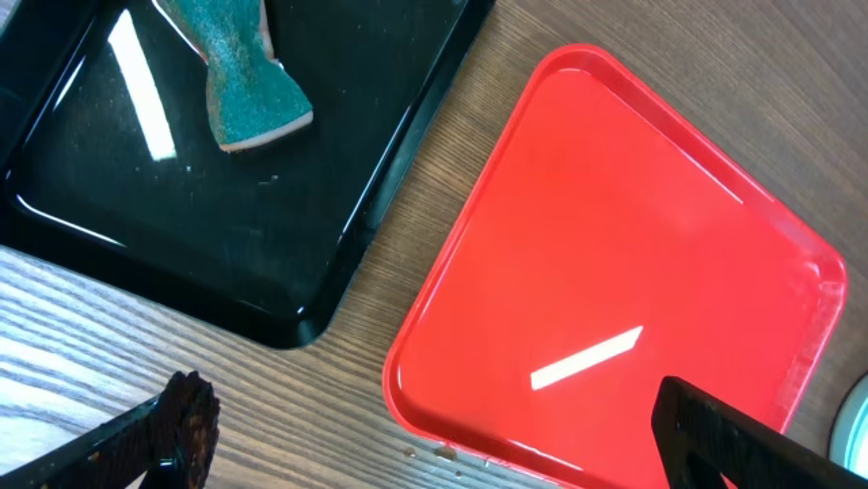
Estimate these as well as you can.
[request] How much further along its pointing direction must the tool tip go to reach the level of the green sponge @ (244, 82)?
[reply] ~0.167 m
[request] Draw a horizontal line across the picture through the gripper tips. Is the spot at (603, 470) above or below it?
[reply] below
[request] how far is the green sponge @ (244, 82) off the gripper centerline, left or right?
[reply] left 0.097 m
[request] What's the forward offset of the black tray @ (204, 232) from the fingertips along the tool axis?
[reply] ~0.163 m
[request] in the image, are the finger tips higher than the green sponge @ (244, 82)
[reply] no
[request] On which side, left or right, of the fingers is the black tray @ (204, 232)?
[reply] left
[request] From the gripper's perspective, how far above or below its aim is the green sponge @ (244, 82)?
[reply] up 0.049 m
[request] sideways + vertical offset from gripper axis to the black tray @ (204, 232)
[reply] left 0.135 m; down 0.034 m
